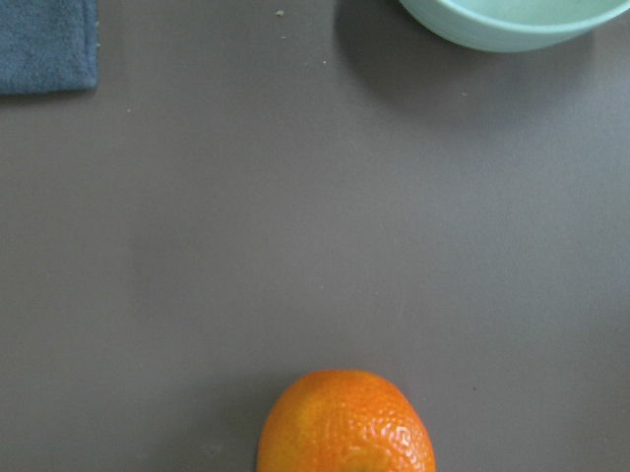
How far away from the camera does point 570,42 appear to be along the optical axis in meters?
0.242

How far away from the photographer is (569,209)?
0.759ft

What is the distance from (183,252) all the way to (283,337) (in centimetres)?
6.5

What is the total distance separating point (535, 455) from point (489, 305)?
7.4 centimetres

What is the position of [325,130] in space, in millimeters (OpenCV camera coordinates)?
(5, -54, 235)

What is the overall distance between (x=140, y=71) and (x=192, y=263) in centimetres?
10.4

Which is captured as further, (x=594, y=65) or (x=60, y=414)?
(x=594, y=65)

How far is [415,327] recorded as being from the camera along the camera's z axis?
224 millimetres

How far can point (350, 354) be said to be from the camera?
0.222 m

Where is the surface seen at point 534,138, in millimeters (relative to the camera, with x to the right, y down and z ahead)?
(113, -50, 235)

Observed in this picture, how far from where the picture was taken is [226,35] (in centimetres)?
24.0

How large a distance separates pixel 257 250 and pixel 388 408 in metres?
0.098

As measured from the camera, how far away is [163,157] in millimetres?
232

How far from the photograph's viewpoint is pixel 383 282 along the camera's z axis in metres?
0.226

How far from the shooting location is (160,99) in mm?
235

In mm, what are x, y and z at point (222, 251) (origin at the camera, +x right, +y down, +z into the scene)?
(-47, 8, 227)

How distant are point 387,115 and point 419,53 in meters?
0.038

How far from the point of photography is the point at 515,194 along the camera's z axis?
232 mm

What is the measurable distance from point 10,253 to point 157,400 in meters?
0.104

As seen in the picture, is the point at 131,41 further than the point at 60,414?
Yes
